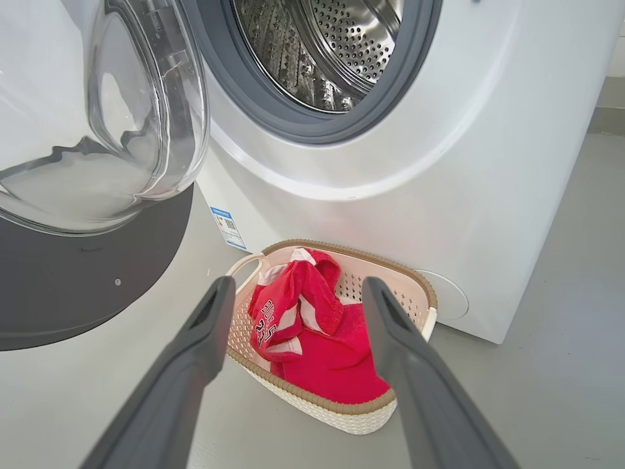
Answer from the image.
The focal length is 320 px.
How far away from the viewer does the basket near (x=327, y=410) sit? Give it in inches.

13.7 inches.

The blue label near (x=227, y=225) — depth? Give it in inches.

28.0 inches.

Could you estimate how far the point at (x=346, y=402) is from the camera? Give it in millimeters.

408 millimeters.

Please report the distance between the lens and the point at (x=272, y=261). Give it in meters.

0.545 meters.

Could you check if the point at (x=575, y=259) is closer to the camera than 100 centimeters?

Yes.

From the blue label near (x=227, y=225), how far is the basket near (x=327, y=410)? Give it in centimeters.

47.0 centimeters.

